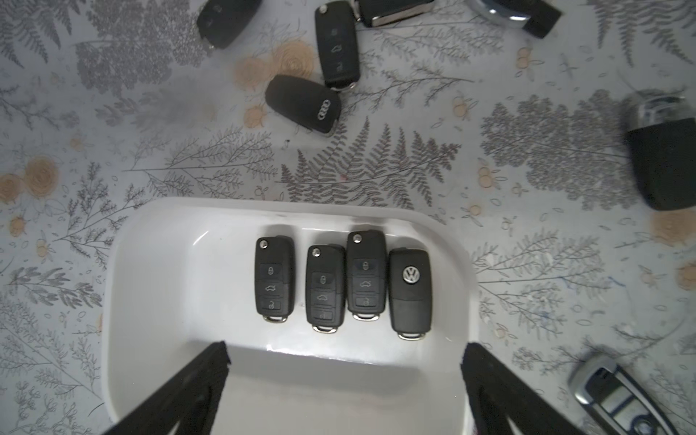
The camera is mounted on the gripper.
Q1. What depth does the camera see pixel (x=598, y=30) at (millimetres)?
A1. 197

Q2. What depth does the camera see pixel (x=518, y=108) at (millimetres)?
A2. 203

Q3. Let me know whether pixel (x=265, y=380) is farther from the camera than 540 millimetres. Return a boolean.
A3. false

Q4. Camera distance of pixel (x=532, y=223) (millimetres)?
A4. 201

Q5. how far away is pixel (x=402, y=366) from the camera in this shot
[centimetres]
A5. 20.9

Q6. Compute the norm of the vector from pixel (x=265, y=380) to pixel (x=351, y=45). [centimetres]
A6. 28.1

